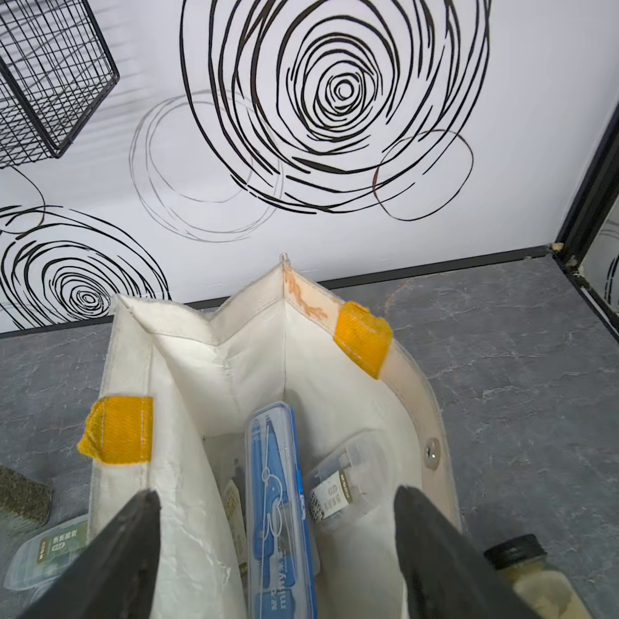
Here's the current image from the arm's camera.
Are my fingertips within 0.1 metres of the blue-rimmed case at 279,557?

No

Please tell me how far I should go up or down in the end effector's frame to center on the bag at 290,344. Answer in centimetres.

Down: 7.1 centimetres.

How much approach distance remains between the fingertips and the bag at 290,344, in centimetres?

Approximately 19.1 centimetres.

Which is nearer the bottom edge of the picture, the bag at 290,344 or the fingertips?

The fingertips.

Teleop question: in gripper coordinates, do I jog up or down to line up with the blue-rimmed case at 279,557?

Down.

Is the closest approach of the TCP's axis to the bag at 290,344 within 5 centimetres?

No

